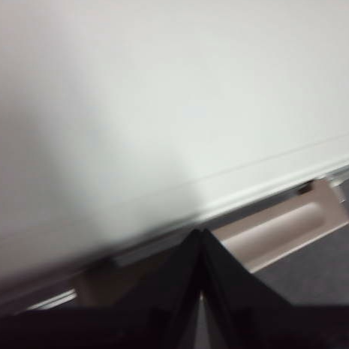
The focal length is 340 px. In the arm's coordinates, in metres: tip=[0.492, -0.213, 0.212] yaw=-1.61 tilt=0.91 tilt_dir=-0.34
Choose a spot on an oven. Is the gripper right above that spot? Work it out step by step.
Oven: pixel (179, 104)
Spot straight below the gripper: (199, 241)
Gap right in the image ~ -0.013 m
Gap up in the image ~ 0.054 m
Image right, in the arm's axes = (cos(yaw), sin(yaw)) = (cos(-1.61), sin(-1.61)) = (-0.039, -0.999)
Image up, in the arm's axes = (-sin(yaw), cos(yaw)) = (0.999, -0.039)
Move = gap right * image right + gap up * image up = -0.013 * (-0.039, -0.999) + 0.054 * (0.999, -0.039) = (0.054, 0.011) m
Target = tip + move = (0.492, -0.213) + (0.054, 0.011) = (0.546, -0.202) m
Distance to move = sqrt(0.054**2 + 0.011**2) = 0.055 m
Lined up (within 0.02 m)? 0.055 >= 0.02, so no
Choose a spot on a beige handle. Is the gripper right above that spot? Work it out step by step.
Beige handle: pixel (284, 227)
Spot straight below the gripper: (199, 241)
Gap right in the image ~ 0.042 m
Gap up in the image ~ 0.011 m
Image right, in the arm's axes = (cos(yaw), sin(yaw)) = (cos(-1.61), sin(-1.61)) = (-0.039, -0.999)
Image up, in the arm's axes = (-sin(yaw), cos(yaw)) = (0.999, -0.039)
Move = gap right * image right + gap up * image up = 0.042 * (-0.039, -0.999) + 0.011 * (0.999, -0.039) = (0.009, -0.042) m
Target = tip + move = (0.492, -0.213) + (0.009, -0.042) = (0.501, -0.255) m
Distance to move = sqrt(0.009**2 + (-0.042)**2) = 0.043 m
Lined up (within 0.02 m)? 0.043 >= 0.02, so no
